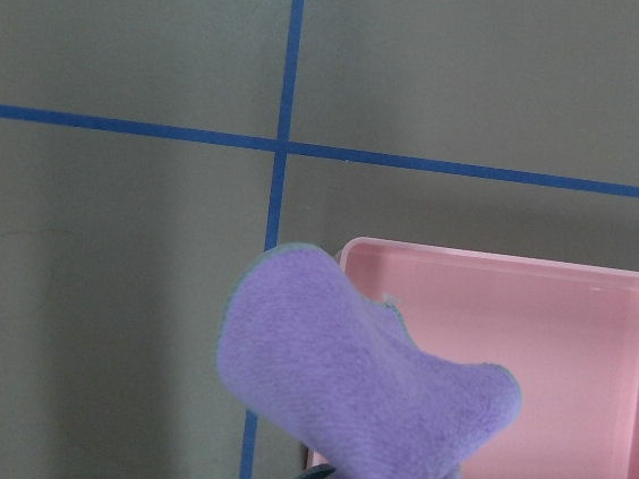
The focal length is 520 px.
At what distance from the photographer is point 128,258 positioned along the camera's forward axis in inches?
17.02

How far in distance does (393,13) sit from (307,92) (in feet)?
0.34

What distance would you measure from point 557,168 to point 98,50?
0.41 metres

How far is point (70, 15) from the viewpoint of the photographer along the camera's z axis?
0.43 meters

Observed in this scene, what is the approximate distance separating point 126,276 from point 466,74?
33.9 cm

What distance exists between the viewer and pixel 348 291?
21.6 cm

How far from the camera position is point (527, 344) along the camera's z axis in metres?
0.47

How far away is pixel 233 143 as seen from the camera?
0.44 m

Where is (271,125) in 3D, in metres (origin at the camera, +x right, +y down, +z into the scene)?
(-0.040, -0.096, 0.445)

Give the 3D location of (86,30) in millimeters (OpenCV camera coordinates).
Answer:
(-186, -168, 428)

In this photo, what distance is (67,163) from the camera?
0.43 metres

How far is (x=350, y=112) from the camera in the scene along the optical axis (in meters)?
0.45

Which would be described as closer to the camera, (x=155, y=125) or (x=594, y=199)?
(x=155, y=125)

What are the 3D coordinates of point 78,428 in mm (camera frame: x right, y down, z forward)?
(-195, 153, 428)

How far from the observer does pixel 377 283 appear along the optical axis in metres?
0.45

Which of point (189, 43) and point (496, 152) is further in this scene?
point (496, 152)

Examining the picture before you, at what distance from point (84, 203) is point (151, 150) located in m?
0.07

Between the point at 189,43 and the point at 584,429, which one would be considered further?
the point at 584,429

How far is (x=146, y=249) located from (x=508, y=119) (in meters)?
0.33

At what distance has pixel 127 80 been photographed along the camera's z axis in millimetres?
432

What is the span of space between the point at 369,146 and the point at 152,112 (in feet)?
0.60
